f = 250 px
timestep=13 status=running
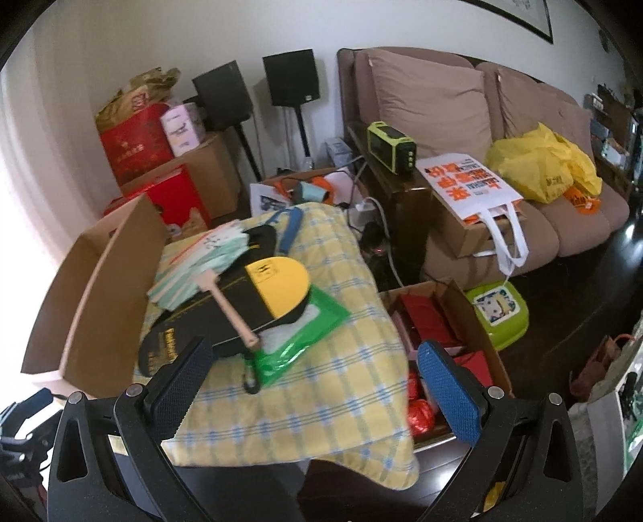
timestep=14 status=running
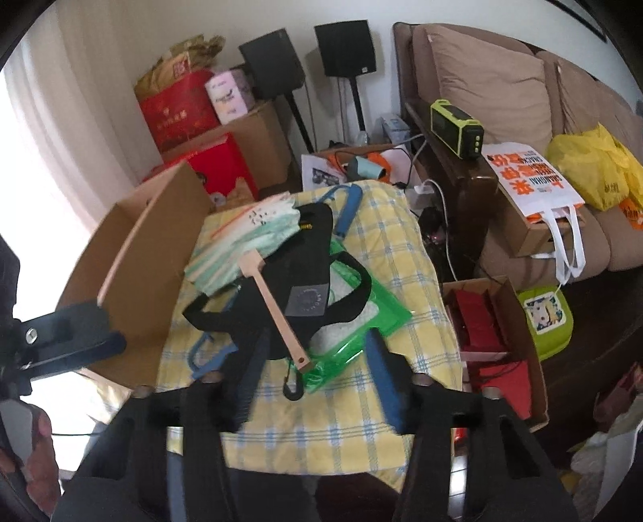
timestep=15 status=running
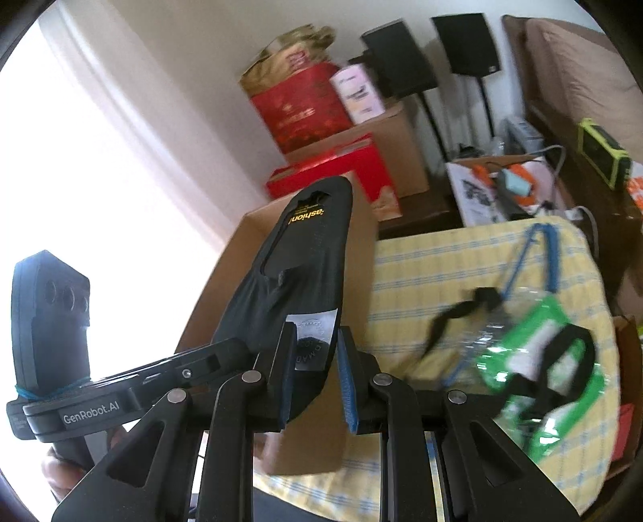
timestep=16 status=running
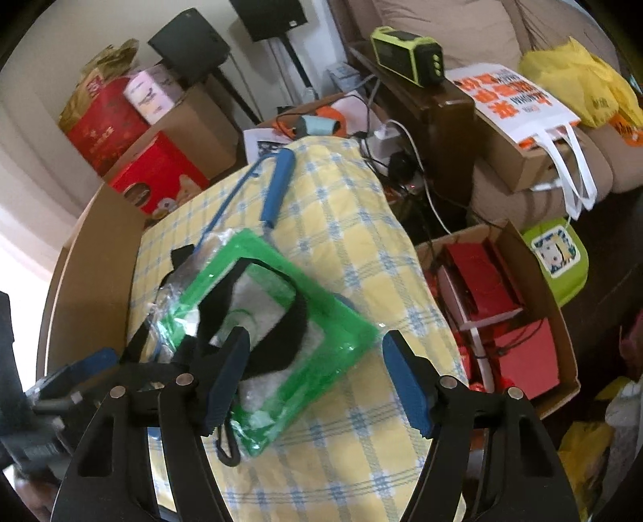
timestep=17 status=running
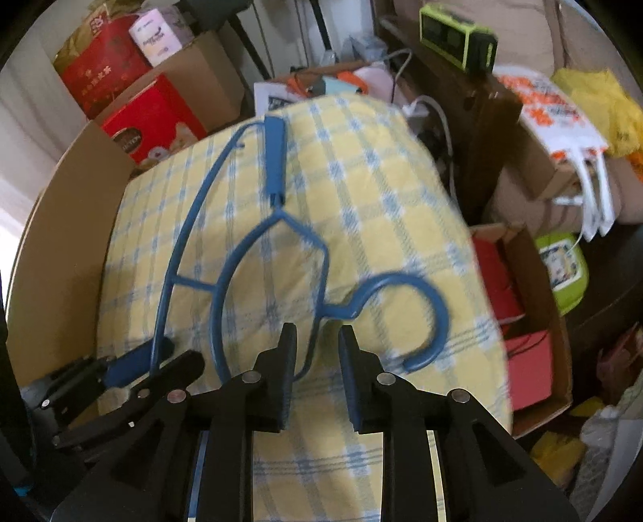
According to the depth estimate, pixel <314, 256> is 15.3 cm from the camera.
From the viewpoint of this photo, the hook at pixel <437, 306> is 12.2 cm away.
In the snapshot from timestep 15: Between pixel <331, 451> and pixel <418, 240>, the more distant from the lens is pixel <418, 240>.
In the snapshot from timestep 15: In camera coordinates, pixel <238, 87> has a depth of 53.7 cm.
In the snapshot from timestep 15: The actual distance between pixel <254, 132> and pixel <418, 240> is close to 53.3 cm.
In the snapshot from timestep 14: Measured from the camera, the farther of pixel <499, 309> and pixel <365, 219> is pixel <499, 309>.
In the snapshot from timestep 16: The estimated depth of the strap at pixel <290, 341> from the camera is 14.0 cm.
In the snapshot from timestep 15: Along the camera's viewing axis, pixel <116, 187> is 33.5 cm out.
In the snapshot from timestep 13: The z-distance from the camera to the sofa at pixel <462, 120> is 69.9 cm.
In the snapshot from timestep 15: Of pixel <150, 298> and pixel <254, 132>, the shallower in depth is pixel <150, 298>.
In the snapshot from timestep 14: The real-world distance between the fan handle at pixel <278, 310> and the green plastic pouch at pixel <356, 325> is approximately 8.0 cm.
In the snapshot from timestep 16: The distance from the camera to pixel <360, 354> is 14.6 cm.
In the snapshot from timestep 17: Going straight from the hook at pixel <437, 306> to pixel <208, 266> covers 15.4 cm.
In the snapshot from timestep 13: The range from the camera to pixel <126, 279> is 29.7 cm.
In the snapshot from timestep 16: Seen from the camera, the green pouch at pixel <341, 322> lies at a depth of 15.4 cm.
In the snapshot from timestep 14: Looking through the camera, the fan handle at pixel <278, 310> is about 17.7 cm away.
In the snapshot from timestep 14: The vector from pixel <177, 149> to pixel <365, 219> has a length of 67.8 cm.
